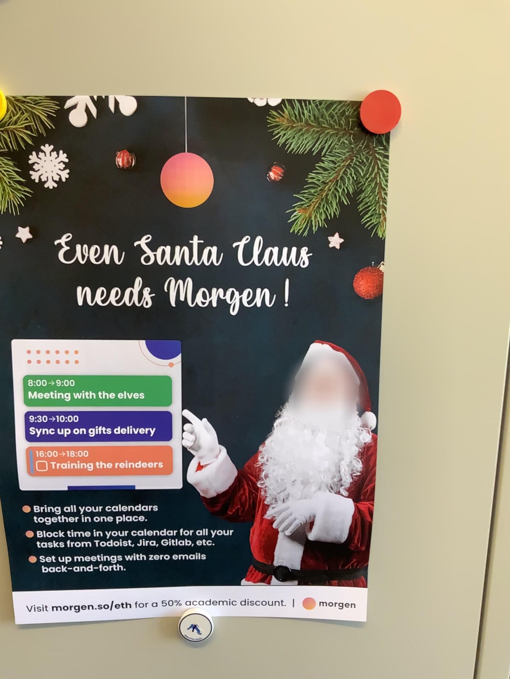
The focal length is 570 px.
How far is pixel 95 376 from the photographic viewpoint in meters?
0.44

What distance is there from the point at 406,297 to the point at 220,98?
20 cm

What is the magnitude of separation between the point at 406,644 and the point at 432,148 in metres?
0.42

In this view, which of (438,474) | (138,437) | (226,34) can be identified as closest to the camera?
(226,34)

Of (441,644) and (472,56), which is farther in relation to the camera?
(441,644)

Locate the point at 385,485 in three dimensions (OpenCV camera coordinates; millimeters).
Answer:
(109, 128, 474)

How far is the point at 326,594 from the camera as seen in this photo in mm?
488

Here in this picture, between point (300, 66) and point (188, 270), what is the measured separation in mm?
167

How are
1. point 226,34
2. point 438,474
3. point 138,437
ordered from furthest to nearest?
point 438,474 → point 138,437 → point 226,34

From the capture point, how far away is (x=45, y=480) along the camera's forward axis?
0.45 meters

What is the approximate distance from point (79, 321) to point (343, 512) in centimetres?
26

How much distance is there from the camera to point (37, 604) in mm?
480

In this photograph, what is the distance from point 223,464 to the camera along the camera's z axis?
0.45 metres

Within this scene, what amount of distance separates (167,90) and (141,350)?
0.62ft

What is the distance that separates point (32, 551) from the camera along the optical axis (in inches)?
18.4

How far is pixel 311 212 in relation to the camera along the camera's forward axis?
43 centimetres

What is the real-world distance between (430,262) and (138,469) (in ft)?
0.91

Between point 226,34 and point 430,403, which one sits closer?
point 226,34

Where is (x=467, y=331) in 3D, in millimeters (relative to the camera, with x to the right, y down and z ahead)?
(168, 0, 448)

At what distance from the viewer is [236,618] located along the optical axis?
49cm

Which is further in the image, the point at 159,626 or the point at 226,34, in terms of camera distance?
the point at 159,626

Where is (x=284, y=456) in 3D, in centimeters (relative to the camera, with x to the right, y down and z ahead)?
(2, 10, 45)

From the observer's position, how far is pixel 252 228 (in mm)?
424
